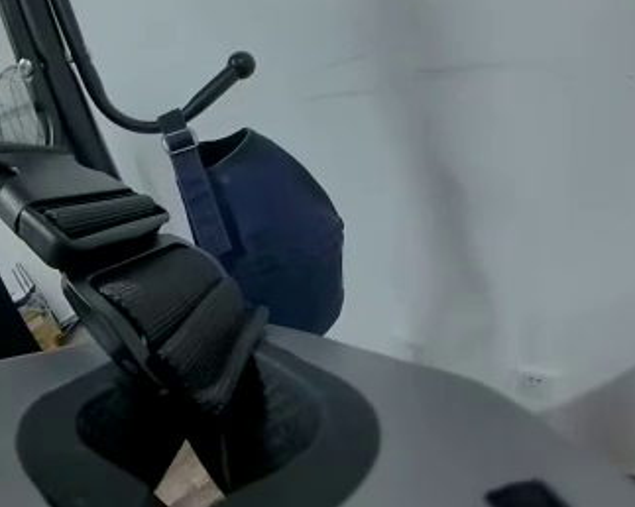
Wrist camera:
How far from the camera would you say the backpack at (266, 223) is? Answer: Roughly 187 mm
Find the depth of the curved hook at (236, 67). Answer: Roughly 179 mm
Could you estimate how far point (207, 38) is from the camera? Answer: Roughly 514 mm
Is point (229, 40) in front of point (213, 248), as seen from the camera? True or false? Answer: False
